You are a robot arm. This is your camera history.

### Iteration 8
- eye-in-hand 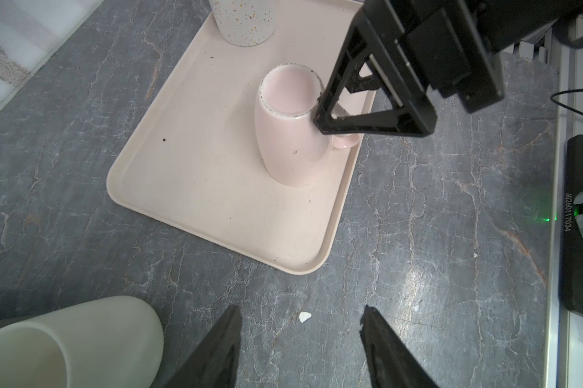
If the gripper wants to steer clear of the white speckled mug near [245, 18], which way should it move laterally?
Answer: right

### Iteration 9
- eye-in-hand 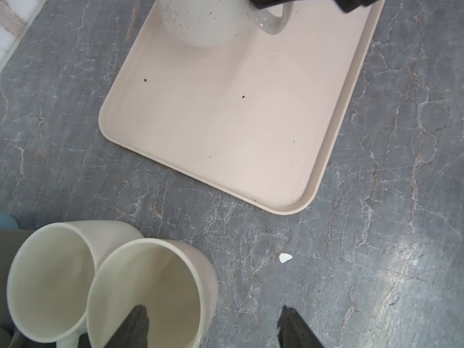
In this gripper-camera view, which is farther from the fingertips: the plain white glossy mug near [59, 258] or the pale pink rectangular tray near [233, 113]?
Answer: the pale pink rectangular tray
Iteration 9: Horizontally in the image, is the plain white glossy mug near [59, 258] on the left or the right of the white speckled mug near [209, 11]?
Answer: left
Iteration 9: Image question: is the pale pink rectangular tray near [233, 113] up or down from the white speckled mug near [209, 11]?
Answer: down
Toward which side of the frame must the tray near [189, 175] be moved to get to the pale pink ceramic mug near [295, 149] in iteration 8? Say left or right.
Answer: right
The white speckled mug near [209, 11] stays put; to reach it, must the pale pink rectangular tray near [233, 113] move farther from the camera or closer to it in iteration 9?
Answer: closer
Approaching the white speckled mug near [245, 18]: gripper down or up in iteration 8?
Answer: up
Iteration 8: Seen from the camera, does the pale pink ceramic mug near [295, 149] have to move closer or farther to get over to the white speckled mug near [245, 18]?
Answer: farther
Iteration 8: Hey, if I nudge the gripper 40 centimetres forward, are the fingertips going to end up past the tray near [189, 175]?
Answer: yes
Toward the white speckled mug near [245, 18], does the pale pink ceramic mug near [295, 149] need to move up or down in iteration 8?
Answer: up
